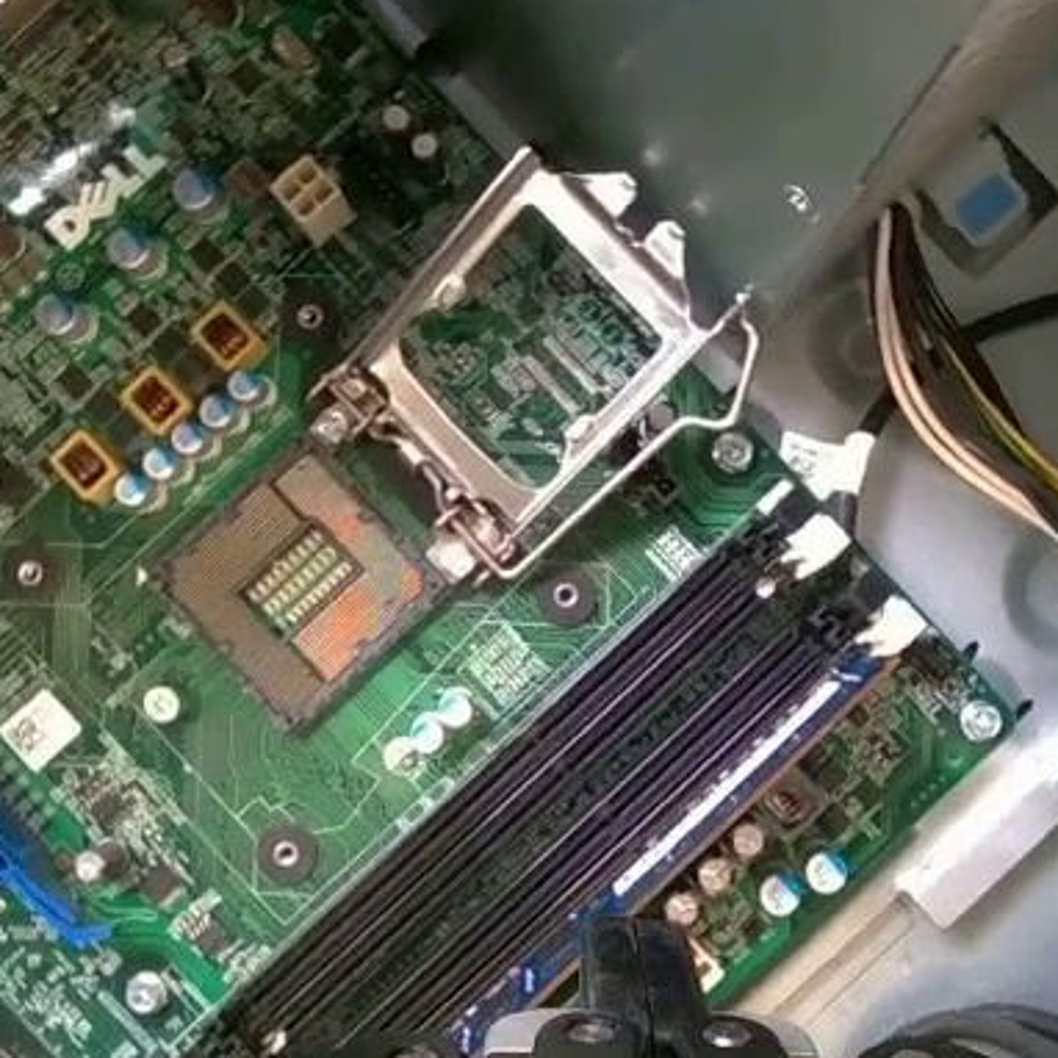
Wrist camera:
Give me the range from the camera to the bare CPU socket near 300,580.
It's roughly 215 millimeters from the lens.
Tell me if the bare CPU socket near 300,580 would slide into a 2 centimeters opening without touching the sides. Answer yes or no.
no
